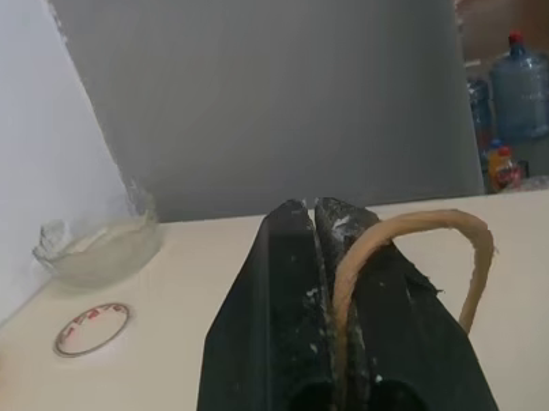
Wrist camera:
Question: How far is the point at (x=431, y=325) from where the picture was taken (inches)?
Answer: 2.5 inches

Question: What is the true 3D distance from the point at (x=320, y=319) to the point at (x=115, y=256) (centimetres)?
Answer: 61.7 centimetres

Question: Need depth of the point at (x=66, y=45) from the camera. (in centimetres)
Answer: 75.7 centimetres

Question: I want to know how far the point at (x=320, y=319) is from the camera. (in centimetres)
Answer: 6.3 centimetres

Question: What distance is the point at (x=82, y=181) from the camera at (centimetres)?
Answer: 77.1 centimetres

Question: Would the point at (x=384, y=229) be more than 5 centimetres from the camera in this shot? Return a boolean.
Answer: True

